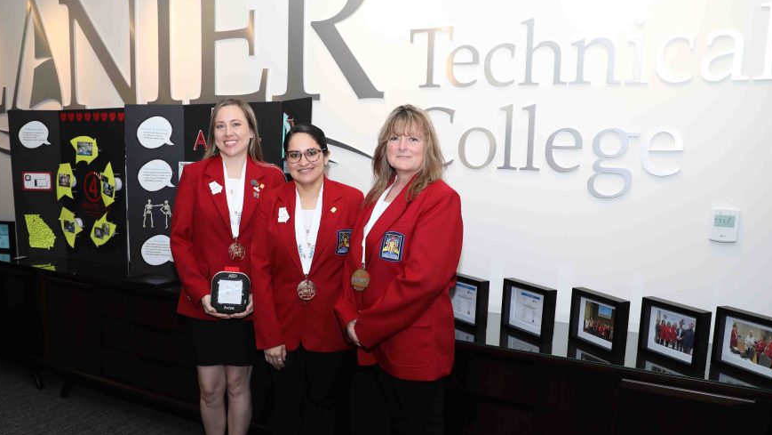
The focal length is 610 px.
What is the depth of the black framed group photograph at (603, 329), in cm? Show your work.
Edges: (595, 291), (595, 354)
True size ~ 23.3 cm
Size in pixels = 354 - 291 = 63 px
Distance = focal length * true size / size in pixels = 610 * 23.3 / 63 = 225.6 cm
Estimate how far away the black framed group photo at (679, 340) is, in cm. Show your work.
Edges: (639, 326), (708, 344)
True size ~ 24.8 cm
Size in pixels = sqrt((708 - 639)**2 + (344 - 326)**2) = 71 px
Distance = focal length * true size / size in pixels = 610 * 24.8 / 71 = 213.1 cm
